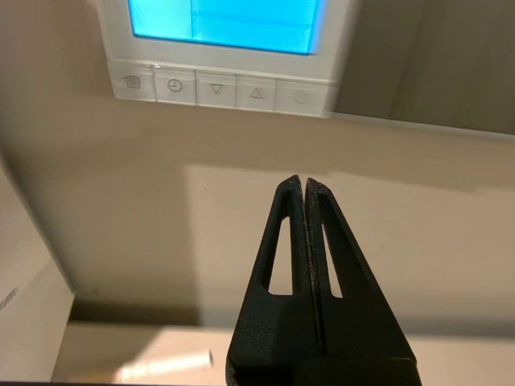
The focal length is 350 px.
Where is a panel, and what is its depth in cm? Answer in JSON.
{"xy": [221, 57], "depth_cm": 12.9}
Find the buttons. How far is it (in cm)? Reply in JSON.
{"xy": [216, 89], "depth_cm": 13.7}
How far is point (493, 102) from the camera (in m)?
0.144
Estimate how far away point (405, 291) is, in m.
0.268
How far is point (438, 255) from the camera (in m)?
0.238
